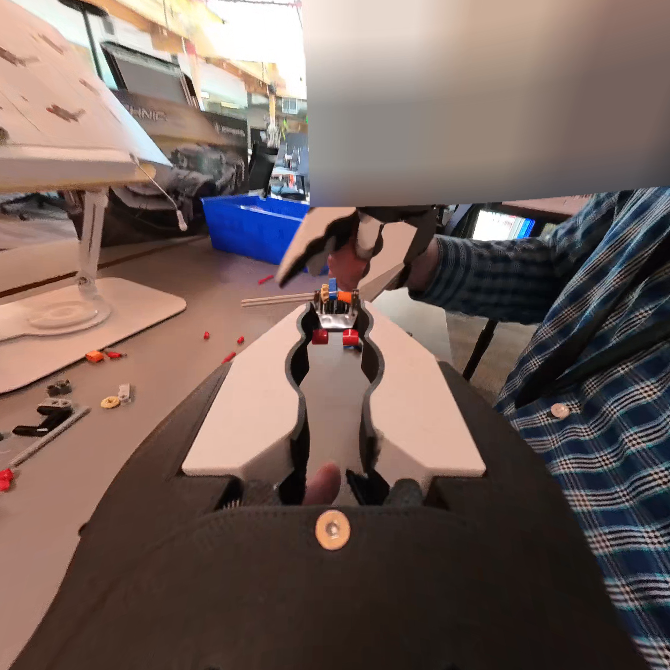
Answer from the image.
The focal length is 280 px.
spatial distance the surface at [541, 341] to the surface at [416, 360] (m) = 0.21
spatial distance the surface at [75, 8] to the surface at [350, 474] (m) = 4.86
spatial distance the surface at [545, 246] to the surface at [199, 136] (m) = 0.71
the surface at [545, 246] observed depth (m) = 0.37
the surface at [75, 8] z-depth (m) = 2.74
